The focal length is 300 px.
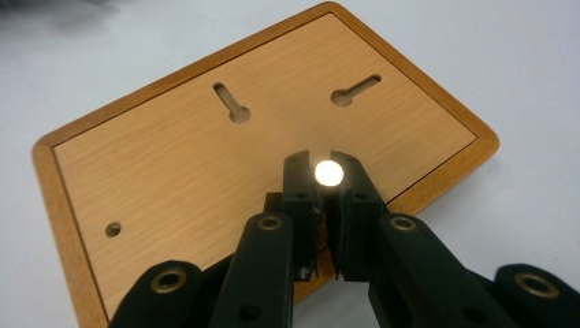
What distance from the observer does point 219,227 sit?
9.3 centimetres

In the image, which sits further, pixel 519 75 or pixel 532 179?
pixel 519 75

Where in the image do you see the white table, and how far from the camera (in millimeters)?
(520, 67), 171 millimeters

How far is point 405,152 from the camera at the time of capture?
0.12 meters

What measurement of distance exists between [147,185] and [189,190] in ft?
0.06

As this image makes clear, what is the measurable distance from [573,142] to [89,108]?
0.841 ft

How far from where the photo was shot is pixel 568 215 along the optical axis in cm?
12.9

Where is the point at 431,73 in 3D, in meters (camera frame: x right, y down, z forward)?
(0.082, -0.053, 0.171)

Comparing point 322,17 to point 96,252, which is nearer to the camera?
point 96,252

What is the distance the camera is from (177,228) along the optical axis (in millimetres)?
97

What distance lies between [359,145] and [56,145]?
0.13 meters

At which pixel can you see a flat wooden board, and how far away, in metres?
[226, 164], 0.125 metres

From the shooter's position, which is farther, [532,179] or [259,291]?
[532,179]

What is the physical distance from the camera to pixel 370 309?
11.5cm

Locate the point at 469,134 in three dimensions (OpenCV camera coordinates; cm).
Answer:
(7.8, -1.3, 12.8)

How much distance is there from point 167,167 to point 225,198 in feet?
0.11

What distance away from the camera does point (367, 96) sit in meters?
0.14

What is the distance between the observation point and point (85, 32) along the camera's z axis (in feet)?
0.66

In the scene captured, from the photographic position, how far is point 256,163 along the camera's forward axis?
0.12 m
